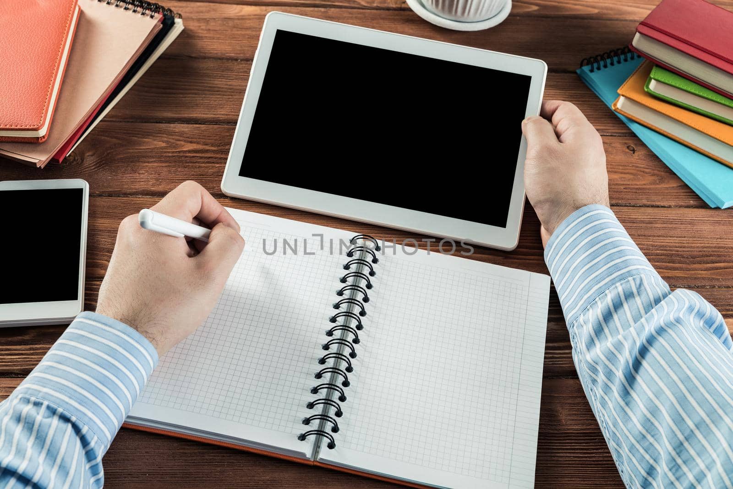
### Measure the white tablet at column 386, row 130 for me, longest side. Report lengths in cm. Leave out the unit.
25.5

### How far is the white tablet at column 386, row 130 from me, looking through this camera in cm? Leave out the unit.
71.5

### Does the shirt cuff at column 94, row 372 measure wider than 4 cm across?
Yes

### Looking at this photo, what's the depth of the shirt cuff at column 94, row 372 in cm? Leave out the unit.
57.5

